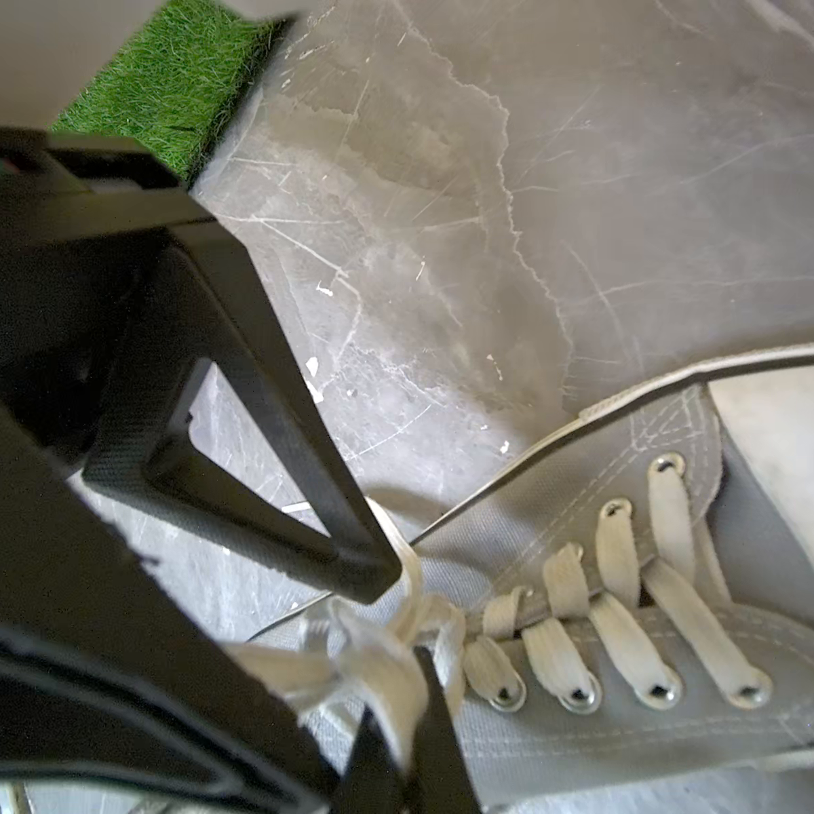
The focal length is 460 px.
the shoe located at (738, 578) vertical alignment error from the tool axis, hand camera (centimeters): up 1.2
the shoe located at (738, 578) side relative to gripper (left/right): right
